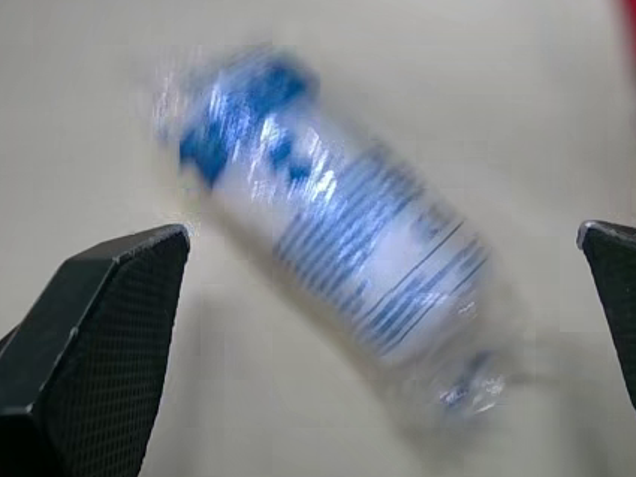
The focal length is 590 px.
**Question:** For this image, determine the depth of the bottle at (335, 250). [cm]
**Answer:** 11.3cm

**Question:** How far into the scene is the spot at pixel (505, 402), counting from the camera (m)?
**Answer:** 0.122m

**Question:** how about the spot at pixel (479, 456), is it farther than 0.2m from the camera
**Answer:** no

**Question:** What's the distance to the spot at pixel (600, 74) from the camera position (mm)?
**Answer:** 163mm

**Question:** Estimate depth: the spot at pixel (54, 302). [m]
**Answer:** 0.069m

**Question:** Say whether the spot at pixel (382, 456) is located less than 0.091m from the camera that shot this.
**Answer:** no

